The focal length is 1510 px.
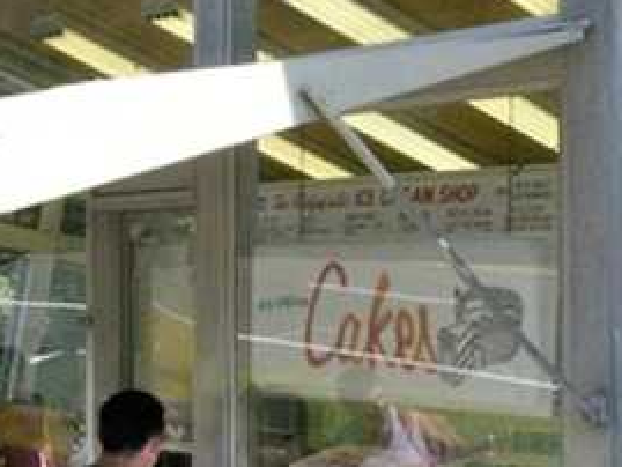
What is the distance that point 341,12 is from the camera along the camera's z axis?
4.64 metres

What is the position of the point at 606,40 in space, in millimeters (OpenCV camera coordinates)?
(696, -455, 3648)

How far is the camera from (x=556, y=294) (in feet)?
12.3

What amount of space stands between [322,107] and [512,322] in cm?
86

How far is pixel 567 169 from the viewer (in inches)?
146

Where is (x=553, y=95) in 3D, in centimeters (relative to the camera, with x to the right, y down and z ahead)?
(59, -33, 376)

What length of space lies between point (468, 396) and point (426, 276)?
0.34 meters

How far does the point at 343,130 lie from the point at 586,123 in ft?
2.26

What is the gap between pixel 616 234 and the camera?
3.58 meters

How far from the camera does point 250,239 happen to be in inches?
177

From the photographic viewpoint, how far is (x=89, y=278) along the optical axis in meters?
5.60

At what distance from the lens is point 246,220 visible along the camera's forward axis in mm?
4502

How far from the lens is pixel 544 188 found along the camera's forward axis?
12.6 ft

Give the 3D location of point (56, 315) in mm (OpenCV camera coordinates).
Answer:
(-979, 316, 5755)

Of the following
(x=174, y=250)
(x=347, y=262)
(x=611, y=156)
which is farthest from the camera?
(x=174, y=250)

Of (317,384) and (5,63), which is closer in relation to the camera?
(317,384)

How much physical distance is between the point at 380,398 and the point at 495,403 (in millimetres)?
411

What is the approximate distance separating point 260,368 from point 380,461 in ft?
1.52

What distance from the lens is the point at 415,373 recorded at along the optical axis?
411 centimetres

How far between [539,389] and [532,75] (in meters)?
0.77

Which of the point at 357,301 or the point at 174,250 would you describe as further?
the point at 174,250

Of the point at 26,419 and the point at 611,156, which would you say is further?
the point at 26,419

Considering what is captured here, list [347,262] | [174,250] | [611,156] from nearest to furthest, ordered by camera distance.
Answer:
[611,156] → [347,262] → [174,250]
